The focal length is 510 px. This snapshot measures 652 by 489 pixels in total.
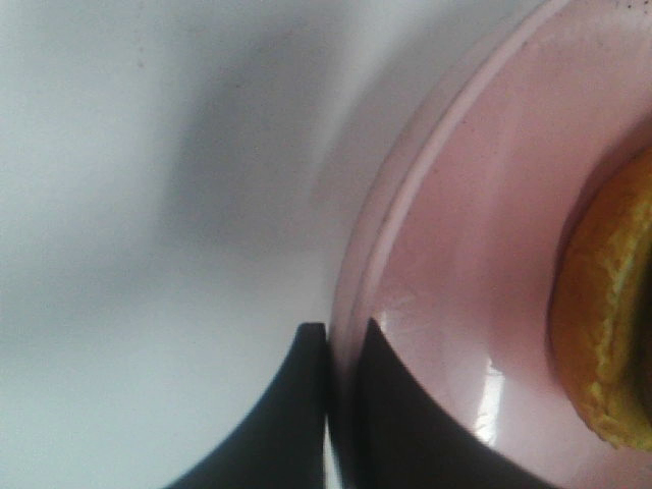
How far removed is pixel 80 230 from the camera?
5.54 inches

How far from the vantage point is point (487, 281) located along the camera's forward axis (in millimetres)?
127

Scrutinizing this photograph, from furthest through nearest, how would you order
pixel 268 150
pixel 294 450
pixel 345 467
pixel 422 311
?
pixel 268 150 > pixel 422 311 > pixel 345 467 > pixel 294 450

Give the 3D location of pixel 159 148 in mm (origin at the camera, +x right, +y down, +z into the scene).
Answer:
(-47, -22, 143)

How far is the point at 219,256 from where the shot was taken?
0.160 meters

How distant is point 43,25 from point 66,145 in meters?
0.029

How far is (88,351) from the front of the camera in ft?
0.498

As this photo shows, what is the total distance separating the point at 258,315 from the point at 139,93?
0.080 meters

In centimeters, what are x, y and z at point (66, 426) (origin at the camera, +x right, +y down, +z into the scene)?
(-7.9, 6.1, 15.6)

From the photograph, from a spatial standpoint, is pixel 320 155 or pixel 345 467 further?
pixel 320 155

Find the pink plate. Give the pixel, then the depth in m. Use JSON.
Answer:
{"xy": [458, 245], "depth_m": 0.121}

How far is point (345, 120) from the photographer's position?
0.165 m

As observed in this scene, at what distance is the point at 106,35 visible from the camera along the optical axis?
0.129m

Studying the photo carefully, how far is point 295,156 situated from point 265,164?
10mm

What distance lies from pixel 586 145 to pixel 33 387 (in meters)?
0.165

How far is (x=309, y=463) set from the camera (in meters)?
0.067

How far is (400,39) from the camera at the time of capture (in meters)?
0.165

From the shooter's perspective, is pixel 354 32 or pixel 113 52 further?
pixel 354 32
